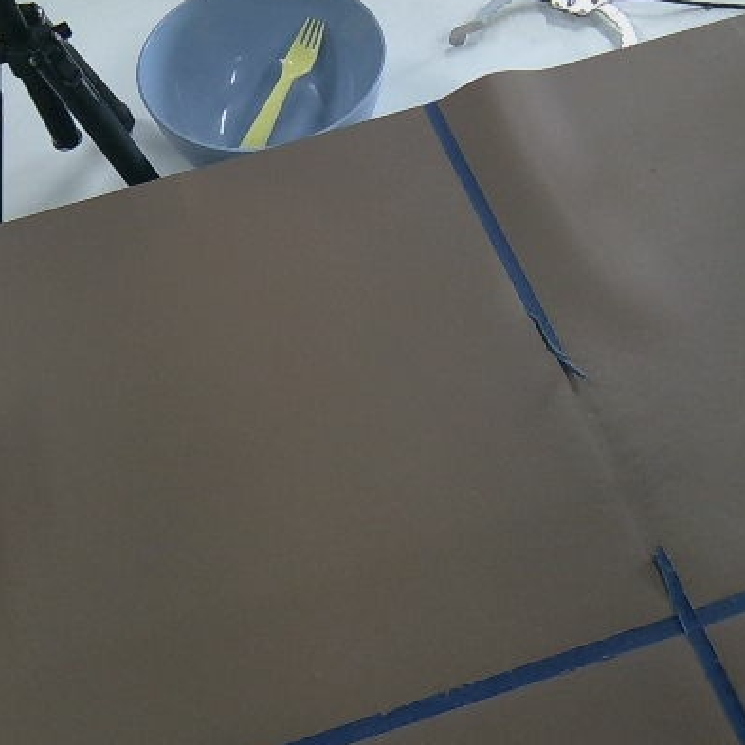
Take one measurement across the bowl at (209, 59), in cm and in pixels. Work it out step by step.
True size ≈ 19.2 cm
Opposite edges: (143, 95), (380, 27)
Size in pixels = √((380 − 143)² + (95 − 27)²) = 247 px
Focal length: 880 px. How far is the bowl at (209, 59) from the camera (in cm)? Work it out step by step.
Depth = focal length × true size / size in pixels = 880 × 19.2 / 247 = 68.4 cm
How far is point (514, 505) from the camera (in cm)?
49.5
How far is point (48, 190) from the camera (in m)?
0.741
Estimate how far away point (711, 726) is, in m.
0.434
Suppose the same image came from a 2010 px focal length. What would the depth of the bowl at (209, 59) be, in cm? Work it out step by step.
Depth = focal length × true size / size in pixels = 2010 × 19.2 / 247 = 156.2 cm
